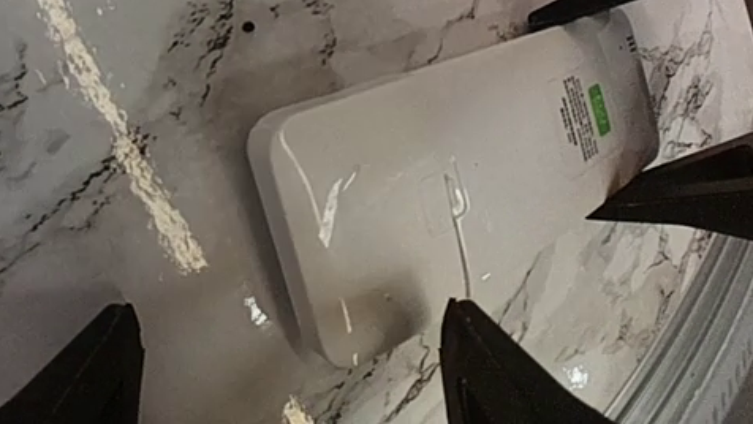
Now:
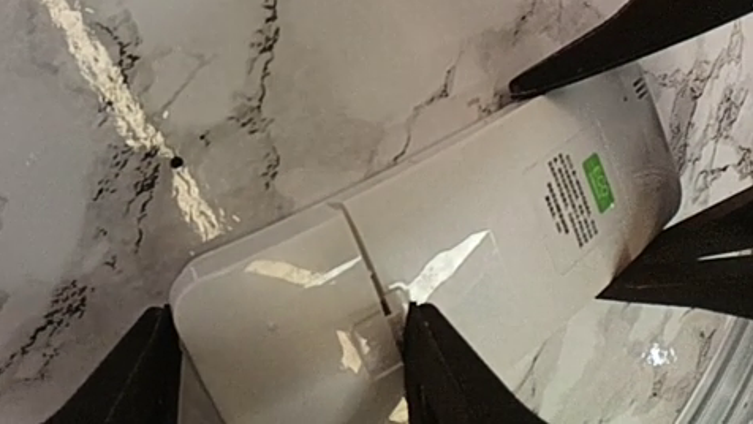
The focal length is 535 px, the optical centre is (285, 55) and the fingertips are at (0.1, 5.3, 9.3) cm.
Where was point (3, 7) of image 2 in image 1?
out of view
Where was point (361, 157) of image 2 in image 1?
[402, 53]
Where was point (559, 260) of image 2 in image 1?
[569, 167]
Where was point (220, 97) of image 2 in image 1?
out of view
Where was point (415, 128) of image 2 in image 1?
[446, 39]
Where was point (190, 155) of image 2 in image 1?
[261, 23]
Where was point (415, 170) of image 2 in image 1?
[459, 60]
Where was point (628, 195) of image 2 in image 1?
[621, 129]
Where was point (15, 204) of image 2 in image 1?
[88, 46]
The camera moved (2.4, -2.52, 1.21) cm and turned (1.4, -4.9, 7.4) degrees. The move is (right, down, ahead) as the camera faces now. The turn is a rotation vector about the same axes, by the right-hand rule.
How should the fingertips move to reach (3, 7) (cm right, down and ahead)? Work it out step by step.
Match in image 1: out of view, so can't triangulate
Depth ≈ 10.6 cm
Right of the camera ≈ -6.2 cm
Down from the camera ≈ -1.1 cm
Offset = (right, down, depth) − fingertips = (-6.2, -1.1, 10.6) − (0.1, 5.3, 9.3) = (-6.3, -6.4, 1.3) cm
If I closed now, would that point be between the fingertips? no
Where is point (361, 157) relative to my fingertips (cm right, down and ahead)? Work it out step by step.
Match in image 1: (402, 53)
Lens distortion: small
With the camera's turn undone = (402, 53) rotated by (-1.4, 4.9, -7.4) degrees = (450, 48)
Disparity in y = 48 − 157 = -109 px
Pixels from centre = 48 − 55 = -7 px
Depth = (focal length × move down − pixels from centre × move ahead) ÷ disparity = (535 × (-2.52) − (-7) × 1.21) ÷ (-109) = (-1348.2 − (-8.47)) ÷ (-109) = -1339.73 ÷ (-109) = 12.3 cm
Right of the camera = (x − centre x) × depth ÷ focal length = (361 − 285) × 12.3 ÷ 535 = 1.7 cm
Down from the camera = (y − centre y) × depth ÷ focal length = (157 − 55) × 12.3 ÷ 535 = 2.3 cm
Offset = (right, down, depth) − fingertips = (1.7, 2.3, 12.3) − (0.1, 5.3, 9.3) = (1.6, -3.0, 3.0) cm
If I closed now, would that point be between the fingertips? no
